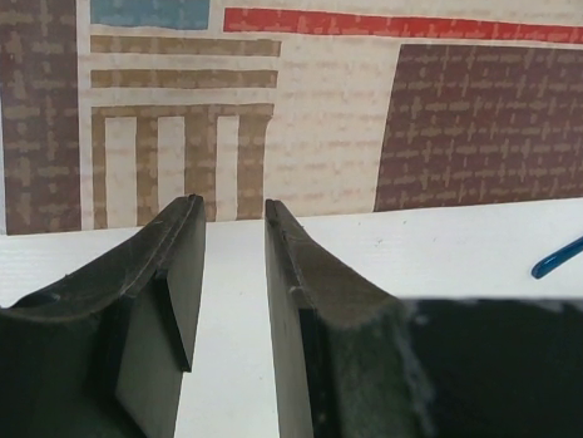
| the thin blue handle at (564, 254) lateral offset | right: 21 centimetres |
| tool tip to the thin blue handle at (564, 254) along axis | 7 centimetres |
